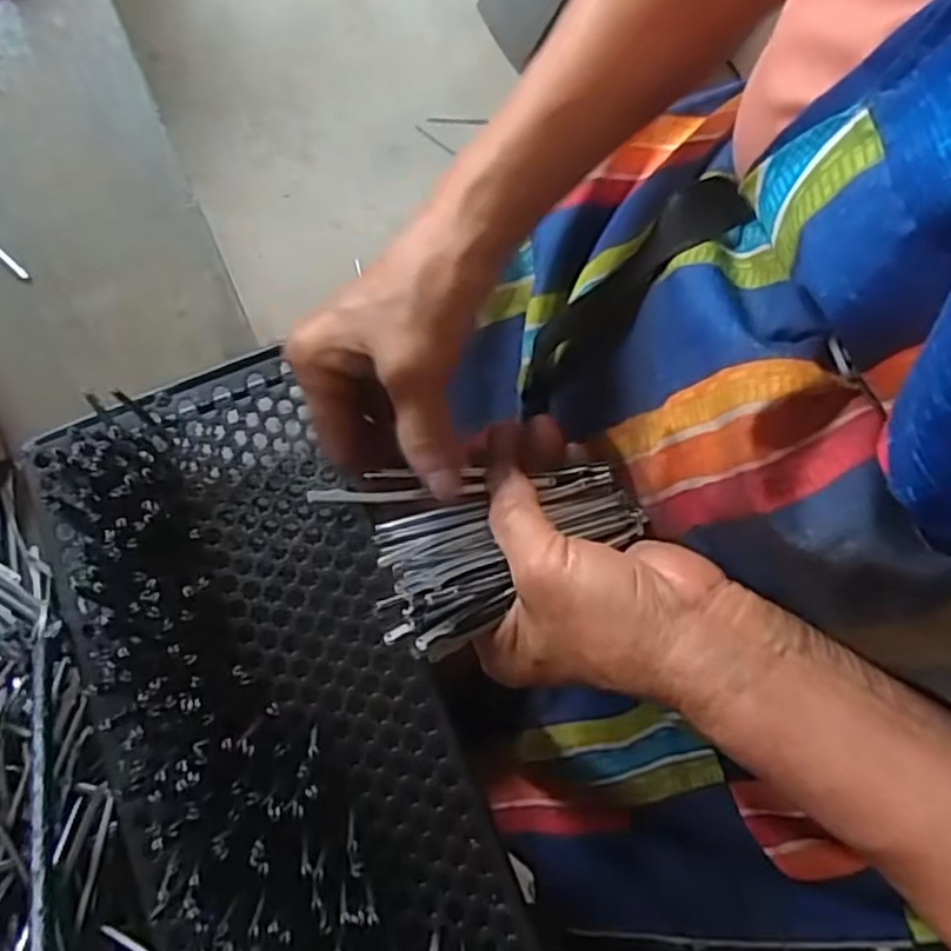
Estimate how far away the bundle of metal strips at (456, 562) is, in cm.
32.2
